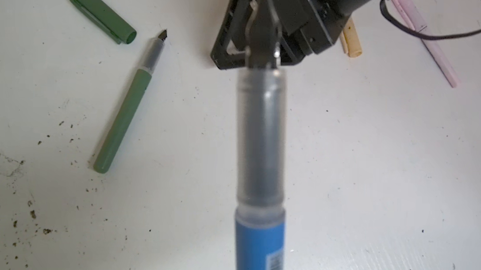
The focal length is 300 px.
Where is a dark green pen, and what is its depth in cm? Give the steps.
Position in the image: (149, 63)
Endpoints: (99, 172), (164, 30)
Size in pixels = sqrt((164 - 99)^2 + (172 - 30)^2) = 156 px
Physical size ≈ 12.1 cm
Depth = focal length * physical size / size in pixels = 300 * 12.1 / 156 = 23.3 cm
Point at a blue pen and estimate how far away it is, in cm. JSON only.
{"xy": [261, 111], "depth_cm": 5.7}
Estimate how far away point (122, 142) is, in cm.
22.5
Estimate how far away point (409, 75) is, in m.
0.348
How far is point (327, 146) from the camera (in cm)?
28.6
